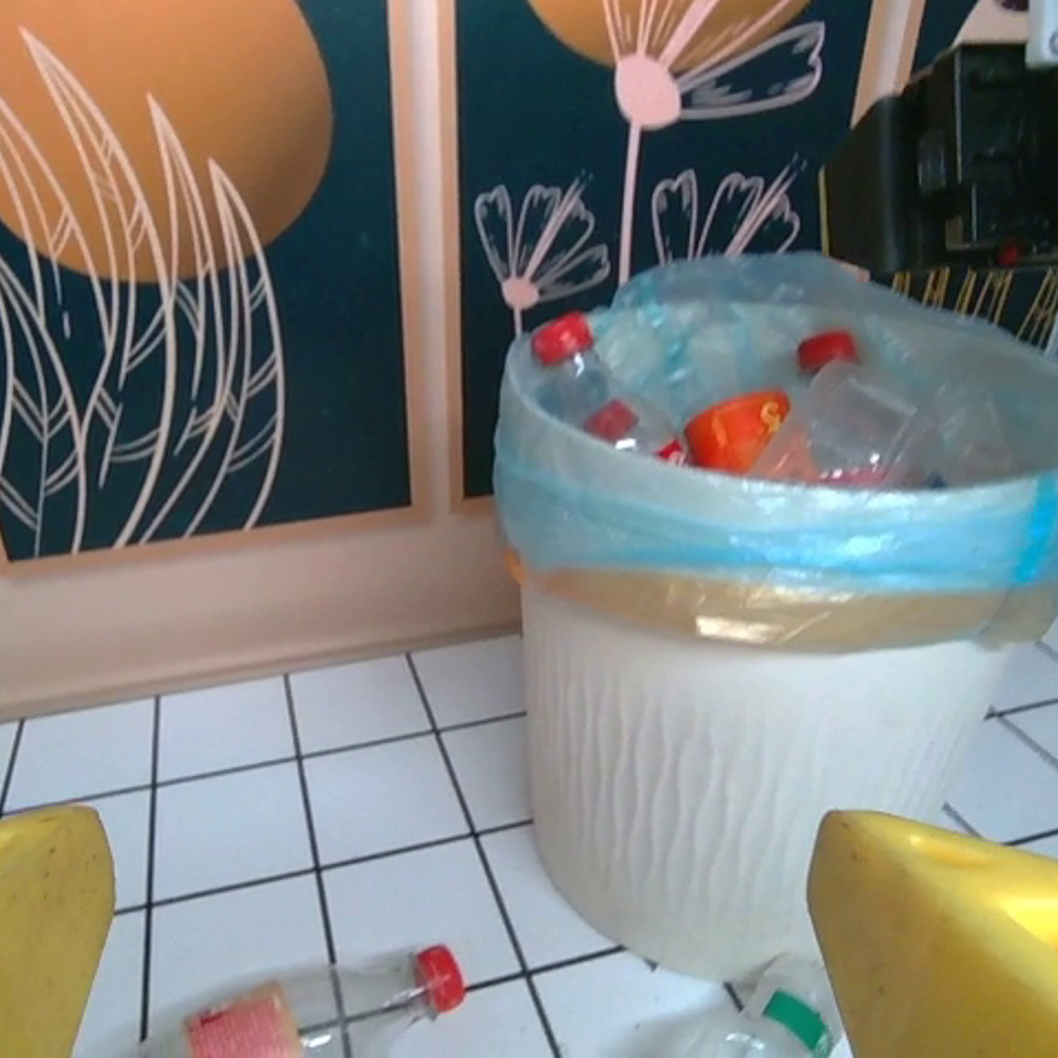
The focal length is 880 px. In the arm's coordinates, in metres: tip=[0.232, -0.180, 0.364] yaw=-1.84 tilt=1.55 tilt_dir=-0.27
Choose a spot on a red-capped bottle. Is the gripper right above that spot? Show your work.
Red-capped bottle: at (325, 1012)
Going straight down, the gripper lands: below the image
Gap right in the image ≈ -0.066 m
Gap up in the image ≈ 0.216 m
Image right, in the arm's axes = (cos(yaw), sin(yaw)) = (cos(-1.84), sin(-1.84)) = (-0.266, -0.964)
Image up, in the arm's axes = (-sin(yaw), cos(yaw)) = (0.964, -0.266)
Move = gap right · image right + gap up · image up = -0.066 · (-0.266, -0.964) + 0.216 · (0.964, -0.266) = (0.226, 0.006) m
Target = tip + move = (0.232, -0.180) + (0.226, 0.006) = (0.458, -0.174) m
Length of the move = √(0.226² + 0.006²) = 0.226 m
Lined up (within 0.02 m)? 0.226 ≥ 0.02, so no
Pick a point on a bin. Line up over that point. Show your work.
Bin: at (750, 772)
Going straight down, the gripper lands: below the image
Gap right in the image ≈ 0.127 m
Gap up in the image ≈ 0.216 m
Image right, in the arm's axes = (cos(yaw), sin(yaw)) = (cos(-1.84), sin(-1.84)) = (-0.266, -0.964)
Image up, in the arm's axes = (-sin(yaw), cos(yaw)) = (0.964, -0.266)
Move = gap right · image right + gap up · image up = 0.127 · (-0.266, -0.964) + 0.216 · (0.964, -0.266) = (0.174, -0.180) m
Target = tip + move = (0.232, -0.180) + (0.174, -0.180) = (0.406, -0.360) m
Length of the move = √(0.174² + (-0.180)²) = 0.250 m
Lined up before the move (within 0.02 m)? 0.250 ≥ 0.02, so no
